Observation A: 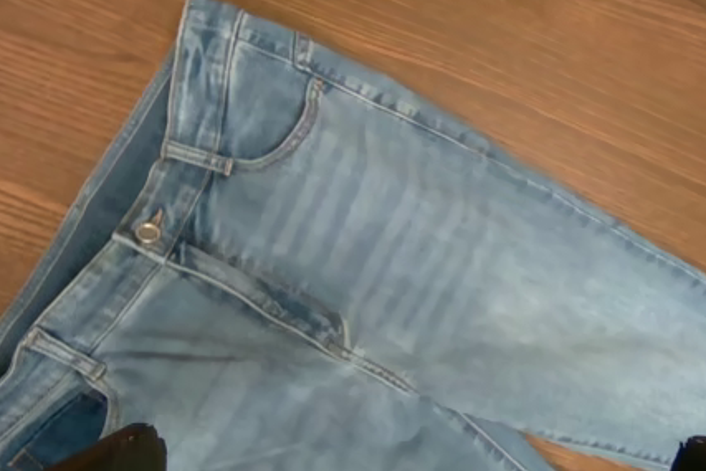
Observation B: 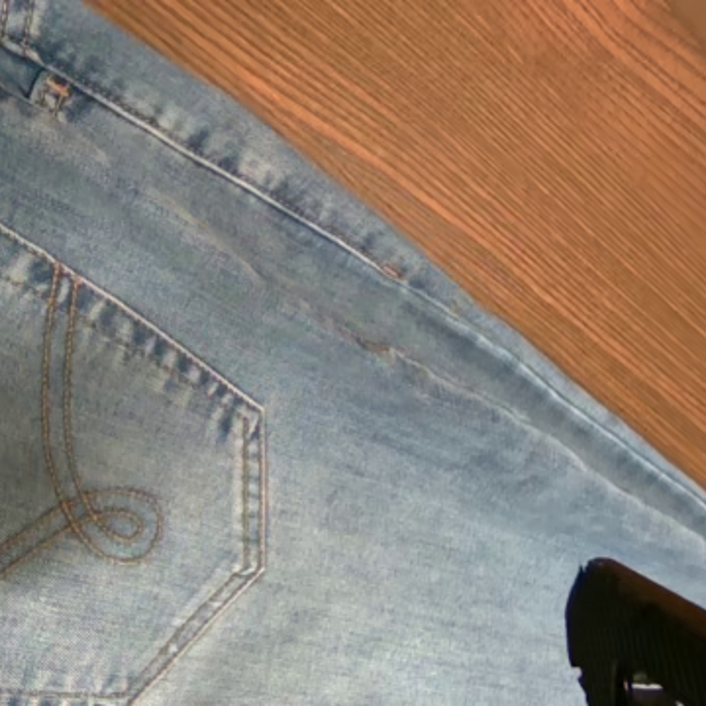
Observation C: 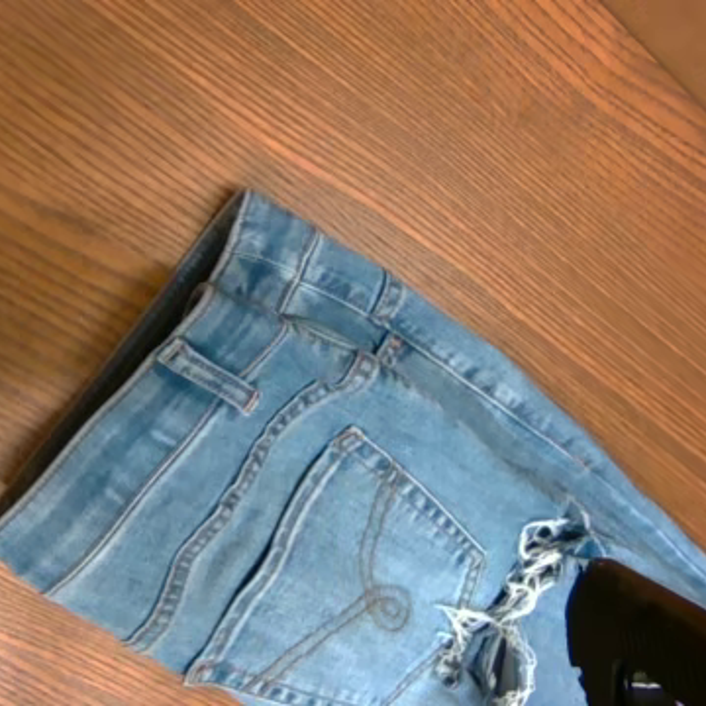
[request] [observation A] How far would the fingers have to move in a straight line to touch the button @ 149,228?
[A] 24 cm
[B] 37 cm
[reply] [B] 37 cm
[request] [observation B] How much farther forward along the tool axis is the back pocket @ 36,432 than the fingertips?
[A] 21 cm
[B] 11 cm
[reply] [B] 11 cm
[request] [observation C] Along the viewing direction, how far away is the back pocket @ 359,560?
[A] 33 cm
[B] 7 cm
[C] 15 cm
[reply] [A] 33 cm
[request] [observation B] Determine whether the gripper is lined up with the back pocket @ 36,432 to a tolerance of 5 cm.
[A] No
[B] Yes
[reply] [A] No
